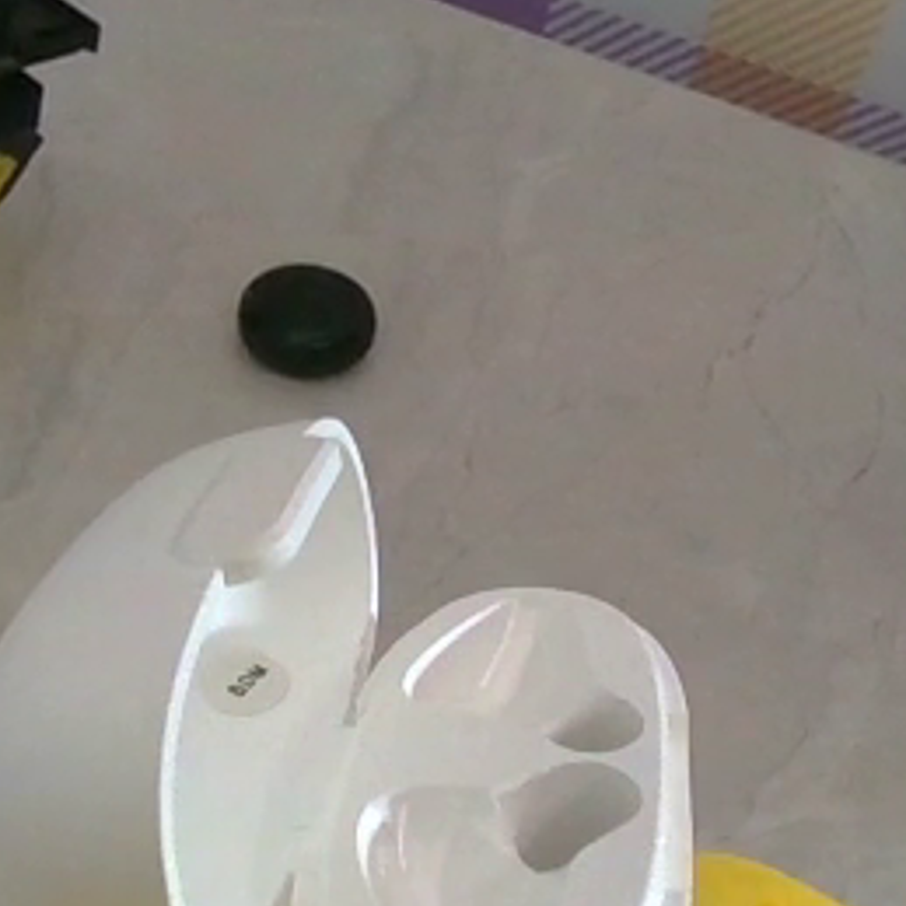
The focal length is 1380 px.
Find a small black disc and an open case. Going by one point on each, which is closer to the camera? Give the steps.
Small black disc: pixel (306, 320), depth ~ 48.2 cm
Open case: pixel (498, 893), depth ~ 7.2 cm
Comparison: 7.2 < 48.2
Closer: open case
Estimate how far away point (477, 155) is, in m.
0.613
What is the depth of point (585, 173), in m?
0.619
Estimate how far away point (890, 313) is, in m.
0.583
